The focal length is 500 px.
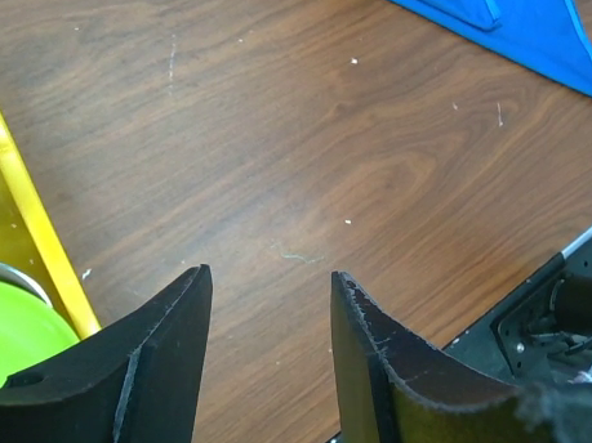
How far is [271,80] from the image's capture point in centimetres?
40.0

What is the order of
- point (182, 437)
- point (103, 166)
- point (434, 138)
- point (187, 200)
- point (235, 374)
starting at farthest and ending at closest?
point (434, 138) > point (235, 374) > point (187, 200) > point (103, 166) > point (182, 437)

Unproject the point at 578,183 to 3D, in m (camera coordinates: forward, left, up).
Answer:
(0.577, -0.328, 0.044)

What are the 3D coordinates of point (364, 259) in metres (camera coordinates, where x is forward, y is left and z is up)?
(0.450, -0.061, -0.033)

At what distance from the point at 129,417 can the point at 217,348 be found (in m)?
0.329

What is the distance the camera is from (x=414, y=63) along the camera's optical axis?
46.2 centimetres

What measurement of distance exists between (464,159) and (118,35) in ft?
1.104

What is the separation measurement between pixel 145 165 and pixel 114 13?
0.357ft

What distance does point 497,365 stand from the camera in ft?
1.725

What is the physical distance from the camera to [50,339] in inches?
10.90

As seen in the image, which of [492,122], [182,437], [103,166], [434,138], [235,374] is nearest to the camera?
[182,437]

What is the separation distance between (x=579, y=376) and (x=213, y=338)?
1.445 feet

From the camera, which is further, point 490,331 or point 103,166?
point 490,331

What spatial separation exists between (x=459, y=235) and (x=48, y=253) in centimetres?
37.2

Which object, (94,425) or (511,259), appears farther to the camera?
(511,259)

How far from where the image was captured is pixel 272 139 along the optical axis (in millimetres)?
403

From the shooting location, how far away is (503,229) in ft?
1.726

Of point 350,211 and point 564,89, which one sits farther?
point 564,89

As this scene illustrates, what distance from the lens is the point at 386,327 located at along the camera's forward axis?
0.100m

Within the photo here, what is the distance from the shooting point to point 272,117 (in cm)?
40.2

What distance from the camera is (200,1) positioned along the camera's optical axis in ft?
1.217

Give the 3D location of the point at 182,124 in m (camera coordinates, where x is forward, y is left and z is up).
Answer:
(0.371, 0.084, 0.073)

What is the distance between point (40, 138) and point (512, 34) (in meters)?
0.460
